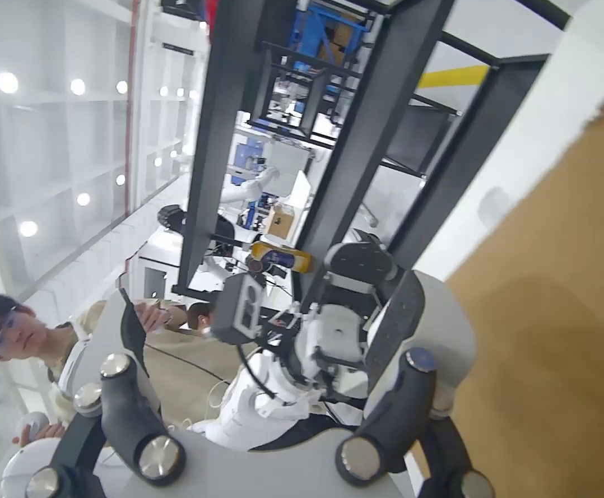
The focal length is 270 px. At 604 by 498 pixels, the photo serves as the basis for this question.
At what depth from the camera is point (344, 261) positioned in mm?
265

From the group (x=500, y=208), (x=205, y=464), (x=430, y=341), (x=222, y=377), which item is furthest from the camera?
(x=222, y=377)

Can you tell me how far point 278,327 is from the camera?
1.047ft

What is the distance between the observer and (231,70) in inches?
22.16

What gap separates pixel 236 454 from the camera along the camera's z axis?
5.7 centimetres

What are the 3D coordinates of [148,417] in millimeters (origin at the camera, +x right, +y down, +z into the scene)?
(-39, 44, 63)

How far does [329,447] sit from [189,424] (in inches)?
30.82

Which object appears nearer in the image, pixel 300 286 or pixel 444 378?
pixel 444 378

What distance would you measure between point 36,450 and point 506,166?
0.800m

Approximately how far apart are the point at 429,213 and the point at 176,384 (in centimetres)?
92.4

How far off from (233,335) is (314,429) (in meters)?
0.763

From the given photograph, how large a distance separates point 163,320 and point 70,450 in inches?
36.22

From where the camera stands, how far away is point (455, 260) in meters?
0.434

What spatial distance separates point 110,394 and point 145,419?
13 mm

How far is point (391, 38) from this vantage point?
61.7 cm

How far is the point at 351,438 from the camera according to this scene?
5.9cm

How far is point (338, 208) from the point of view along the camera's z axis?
653 mm

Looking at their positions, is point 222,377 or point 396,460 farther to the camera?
point 222,377

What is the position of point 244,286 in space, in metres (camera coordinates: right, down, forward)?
(-0.059, 0.041, 0.263)

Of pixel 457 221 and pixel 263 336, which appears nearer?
pixel 263 336

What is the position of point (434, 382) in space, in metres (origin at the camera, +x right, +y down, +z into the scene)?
(0.034, 0.035, 0.071)

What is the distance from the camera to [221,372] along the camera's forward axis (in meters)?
0.771

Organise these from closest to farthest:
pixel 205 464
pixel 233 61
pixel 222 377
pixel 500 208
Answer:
1. pixel 205 464
2. pixel 500 208
3. pixel 233 61
4. pixel 222 377
